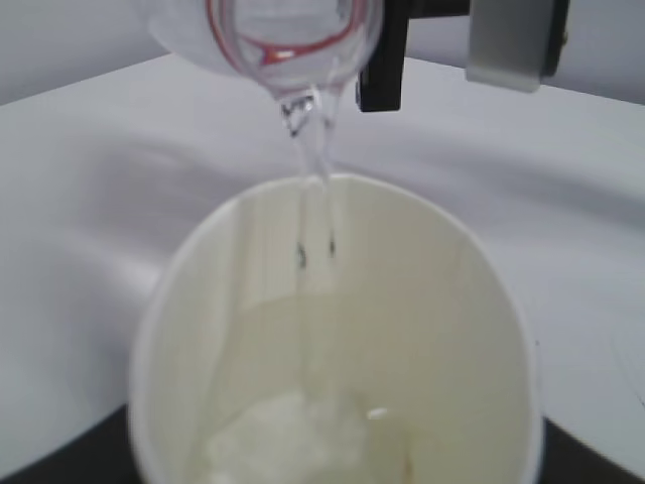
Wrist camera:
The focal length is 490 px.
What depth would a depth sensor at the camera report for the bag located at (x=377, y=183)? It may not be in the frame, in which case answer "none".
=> none
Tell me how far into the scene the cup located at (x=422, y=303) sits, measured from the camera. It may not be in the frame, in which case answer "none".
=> around 11.7 centimeters
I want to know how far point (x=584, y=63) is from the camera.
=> around 57.0 centimeters
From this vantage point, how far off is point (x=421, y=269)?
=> around 11.5 centimeters
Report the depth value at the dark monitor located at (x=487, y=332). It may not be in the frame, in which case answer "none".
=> none
